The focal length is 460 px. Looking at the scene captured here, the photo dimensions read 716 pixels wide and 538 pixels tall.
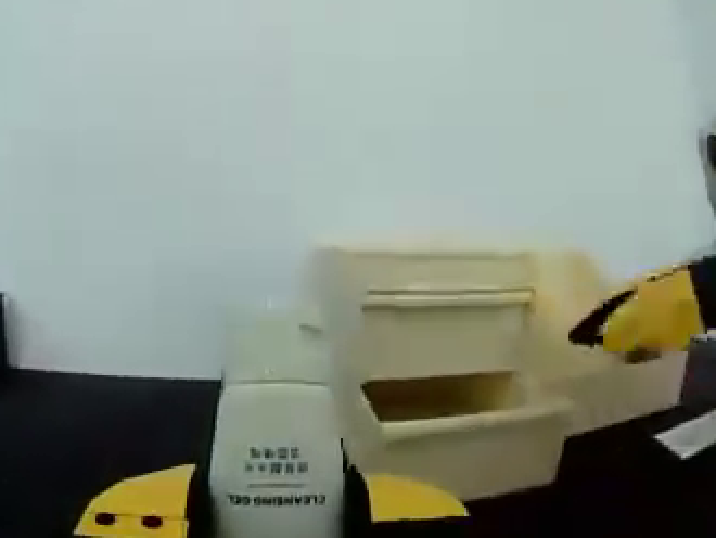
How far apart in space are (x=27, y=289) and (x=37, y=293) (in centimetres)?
1.6

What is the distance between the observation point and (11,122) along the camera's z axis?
40.5 cm

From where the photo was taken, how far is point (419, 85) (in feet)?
1.663

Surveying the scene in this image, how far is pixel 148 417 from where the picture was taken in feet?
1.152

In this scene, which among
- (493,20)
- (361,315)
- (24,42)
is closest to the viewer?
(361,315)

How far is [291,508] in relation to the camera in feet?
0.311

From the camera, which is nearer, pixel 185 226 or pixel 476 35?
pixel 185 226

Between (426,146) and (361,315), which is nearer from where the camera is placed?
(361,315)

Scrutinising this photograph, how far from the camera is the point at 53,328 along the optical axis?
435 mm

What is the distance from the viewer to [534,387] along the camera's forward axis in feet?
1.070

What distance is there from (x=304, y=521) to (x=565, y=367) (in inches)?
14.57

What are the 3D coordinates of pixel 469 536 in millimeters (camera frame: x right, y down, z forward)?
(24, 50, 76)

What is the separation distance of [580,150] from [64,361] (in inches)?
27.78

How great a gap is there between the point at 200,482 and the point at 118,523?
2.8cm

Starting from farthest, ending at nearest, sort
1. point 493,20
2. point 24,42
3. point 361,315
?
point 493,20
point 24,42
point 361,315

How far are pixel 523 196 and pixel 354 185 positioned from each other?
219mm

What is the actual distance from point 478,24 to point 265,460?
57.9cm

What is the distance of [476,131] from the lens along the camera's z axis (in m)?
0.526

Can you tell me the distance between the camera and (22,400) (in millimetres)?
337

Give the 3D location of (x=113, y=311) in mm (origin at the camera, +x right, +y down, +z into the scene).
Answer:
(-265, 48, 451)

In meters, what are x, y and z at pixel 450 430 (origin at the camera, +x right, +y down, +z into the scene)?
(0.052, 0.086, 0.235)

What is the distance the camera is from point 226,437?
0.338 ft

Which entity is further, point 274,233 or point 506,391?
point 274,233
